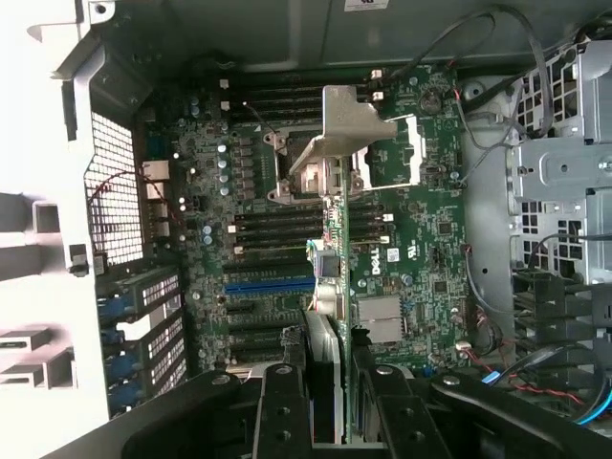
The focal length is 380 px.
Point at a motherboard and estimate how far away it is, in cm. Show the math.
Location: (239, 128)
Edges: (181, 230), (463, 219)
Span in the image = √((463 − 181)² + (230 − 219)²) = 282 px
True span ≈ 27.9 cm
Distance = focal length × true span ÷ span in the image = 380 × 27.9 ÷ 282 = 37.6 cm
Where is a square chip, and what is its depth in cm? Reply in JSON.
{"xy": [445, 229], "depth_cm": 37.5}
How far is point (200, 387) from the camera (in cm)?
9.6
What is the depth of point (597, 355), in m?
0.301
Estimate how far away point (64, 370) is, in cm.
36.7
